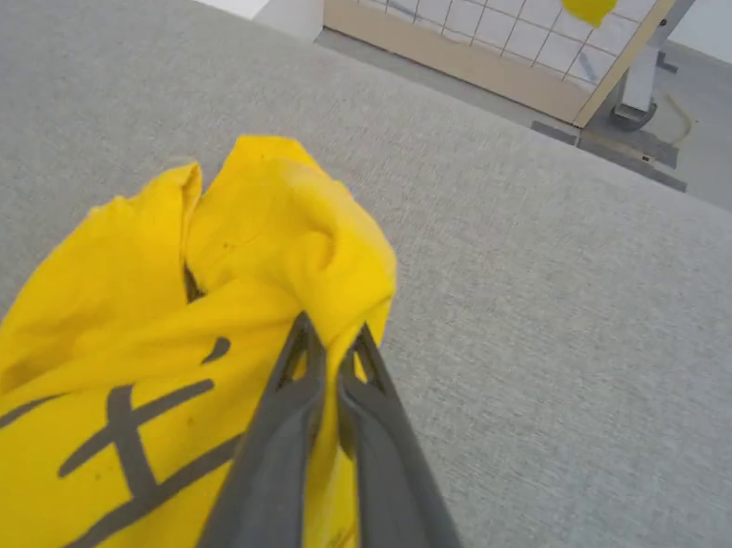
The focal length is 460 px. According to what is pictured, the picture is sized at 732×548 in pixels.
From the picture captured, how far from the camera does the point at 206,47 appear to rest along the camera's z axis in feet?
0.833

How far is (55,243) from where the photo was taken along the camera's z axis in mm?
178

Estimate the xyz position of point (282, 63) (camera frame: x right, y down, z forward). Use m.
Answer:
(-0.048, -0.122, 0.260)

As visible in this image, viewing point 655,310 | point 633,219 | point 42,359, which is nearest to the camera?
point 42,359

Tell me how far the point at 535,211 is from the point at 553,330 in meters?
0.064

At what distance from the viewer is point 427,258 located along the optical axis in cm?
20.5

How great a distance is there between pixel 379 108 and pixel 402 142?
29 millimetres

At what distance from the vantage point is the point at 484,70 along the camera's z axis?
76.0cm

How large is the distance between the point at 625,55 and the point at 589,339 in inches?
24.36

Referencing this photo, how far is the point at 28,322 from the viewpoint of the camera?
0.434 ft

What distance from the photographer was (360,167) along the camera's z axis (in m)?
0.226

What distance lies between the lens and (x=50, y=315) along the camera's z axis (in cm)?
13.4

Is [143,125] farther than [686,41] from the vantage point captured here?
No

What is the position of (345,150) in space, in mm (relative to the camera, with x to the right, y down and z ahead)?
(-10, -62, 230)

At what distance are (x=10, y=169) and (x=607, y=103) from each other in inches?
31.95

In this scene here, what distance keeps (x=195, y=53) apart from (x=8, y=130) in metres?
0.107

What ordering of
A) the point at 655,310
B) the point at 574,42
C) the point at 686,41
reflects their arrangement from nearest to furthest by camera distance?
1. the point at 655,310
2. the point at 574,42
3. the point at 686,41

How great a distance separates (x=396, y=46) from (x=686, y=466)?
76.6 centimetres

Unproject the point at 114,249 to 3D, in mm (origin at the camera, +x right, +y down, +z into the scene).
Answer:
(-84, -8, 143)

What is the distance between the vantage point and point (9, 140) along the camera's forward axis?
199mm

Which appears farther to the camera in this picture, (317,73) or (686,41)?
(686,41)

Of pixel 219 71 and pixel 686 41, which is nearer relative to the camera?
pixel 219 71

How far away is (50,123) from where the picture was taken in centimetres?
20.7
